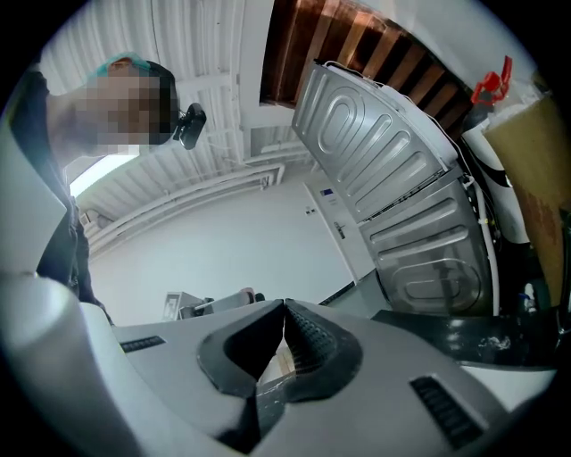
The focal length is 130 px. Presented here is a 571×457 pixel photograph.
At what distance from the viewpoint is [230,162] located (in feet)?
6.097

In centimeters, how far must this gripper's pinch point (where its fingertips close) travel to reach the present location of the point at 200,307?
16.8

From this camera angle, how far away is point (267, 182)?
7.387 ft

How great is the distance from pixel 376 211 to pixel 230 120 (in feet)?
5.891

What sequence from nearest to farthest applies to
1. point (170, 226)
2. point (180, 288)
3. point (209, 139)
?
point (209, 139) → point (180, 288) → point (170, 226)

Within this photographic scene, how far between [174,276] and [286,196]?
219.6cm

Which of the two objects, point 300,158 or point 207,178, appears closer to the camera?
point 207,178

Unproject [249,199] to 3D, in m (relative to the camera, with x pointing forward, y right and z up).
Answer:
(2.171, -0.599, 0.520)

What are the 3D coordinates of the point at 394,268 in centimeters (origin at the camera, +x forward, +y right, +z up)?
(51.9, 51.5, -17.7)

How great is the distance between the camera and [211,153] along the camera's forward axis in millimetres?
1584

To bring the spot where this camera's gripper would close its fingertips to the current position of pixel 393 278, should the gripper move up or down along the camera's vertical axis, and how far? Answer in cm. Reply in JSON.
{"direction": "down", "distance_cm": 18.4}

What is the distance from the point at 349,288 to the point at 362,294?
305mm

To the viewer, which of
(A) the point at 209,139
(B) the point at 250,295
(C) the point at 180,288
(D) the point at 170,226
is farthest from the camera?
(D) the point at 170,226

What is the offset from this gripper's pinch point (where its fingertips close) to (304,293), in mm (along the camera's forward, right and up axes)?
(1765, 293, -871)

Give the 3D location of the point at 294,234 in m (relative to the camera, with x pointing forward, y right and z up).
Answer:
(2.122, 0.152, -0.059)

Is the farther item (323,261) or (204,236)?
(323,261)

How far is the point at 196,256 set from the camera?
5.680ft

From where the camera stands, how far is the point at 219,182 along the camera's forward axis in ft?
5.682

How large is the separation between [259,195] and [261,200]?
0.116 metres

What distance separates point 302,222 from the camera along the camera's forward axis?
221.4 centimetres

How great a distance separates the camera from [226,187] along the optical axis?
188.8 centimetres

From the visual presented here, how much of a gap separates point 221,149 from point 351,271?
2744 millimetres

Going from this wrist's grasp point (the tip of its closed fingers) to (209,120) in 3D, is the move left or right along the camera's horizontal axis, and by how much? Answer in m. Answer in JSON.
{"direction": "left", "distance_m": 0.858}

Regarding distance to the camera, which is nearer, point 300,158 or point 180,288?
point 180,288

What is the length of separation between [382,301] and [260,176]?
3.048m

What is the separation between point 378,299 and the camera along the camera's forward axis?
1999 mm

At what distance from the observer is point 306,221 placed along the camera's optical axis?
7.324ft
